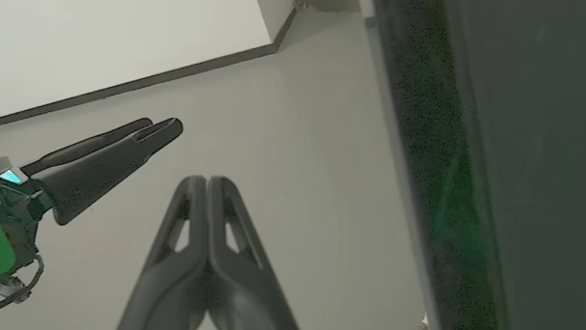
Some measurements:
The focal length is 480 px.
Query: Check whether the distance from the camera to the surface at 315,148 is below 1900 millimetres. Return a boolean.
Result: True
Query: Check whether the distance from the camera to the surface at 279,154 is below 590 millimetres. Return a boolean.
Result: False
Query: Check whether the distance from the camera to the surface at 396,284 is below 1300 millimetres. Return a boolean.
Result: True
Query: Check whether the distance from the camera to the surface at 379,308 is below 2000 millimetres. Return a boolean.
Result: True
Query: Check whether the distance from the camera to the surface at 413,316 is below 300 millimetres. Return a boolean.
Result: False
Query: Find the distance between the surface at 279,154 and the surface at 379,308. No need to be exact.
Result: 45 centimetres.
